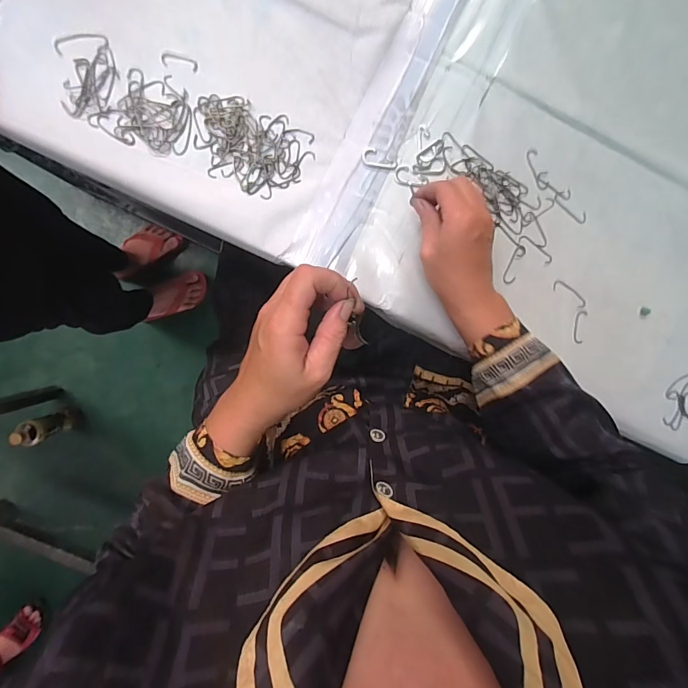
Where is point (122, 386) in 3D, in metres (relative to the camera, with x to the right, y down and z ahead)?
(-0.680, 0.130, 1.213)

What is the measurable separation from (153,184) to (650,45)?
0.531 metres

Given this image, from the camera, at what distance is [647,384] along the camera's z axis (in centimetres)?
43.2

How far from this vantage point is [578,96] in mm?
408

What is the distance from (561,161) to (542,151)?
0.074ft

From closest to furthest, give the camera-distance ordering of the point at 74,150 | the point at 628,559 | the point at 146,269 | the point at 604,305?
the point at 628,559 → the point at 74,150 → the point at 604,305 → the point at 146,269

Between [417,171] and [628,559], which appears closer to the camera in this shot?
[628,559]

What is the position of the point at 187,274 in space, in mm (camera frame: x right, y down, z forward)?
(-455, -202, 1147)

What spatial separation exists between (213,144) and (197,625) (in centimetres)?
39.6

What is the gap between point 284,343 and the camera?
0.257 m

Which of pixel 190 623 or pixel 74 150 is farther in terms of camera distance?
pixel 74 150

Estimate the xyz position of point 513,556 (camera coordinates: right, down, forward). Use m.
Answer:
(0.097, 0.121, 0.226)

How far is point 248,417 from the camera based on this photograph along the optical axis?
28.4 cm

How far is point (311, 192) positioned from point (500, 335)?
0.231m

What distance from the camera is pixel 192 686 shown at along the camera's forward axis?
18.9cm

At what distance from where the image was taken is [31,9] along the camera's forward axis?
377mm

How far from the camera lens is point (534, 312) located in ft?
1.392

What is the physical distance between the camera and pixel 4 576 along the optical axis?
4.085 ft

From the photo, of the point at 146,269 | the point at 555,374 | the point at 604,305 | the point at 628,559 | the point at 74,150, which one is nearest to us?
the point at 628,559

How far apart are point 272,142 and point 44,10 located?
9.65 inches

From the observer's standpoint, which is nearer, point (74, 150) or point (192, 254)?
point (74, 150)

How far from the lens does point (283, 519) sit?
0.264 metres

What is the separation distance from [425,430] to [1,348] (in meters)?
1.350
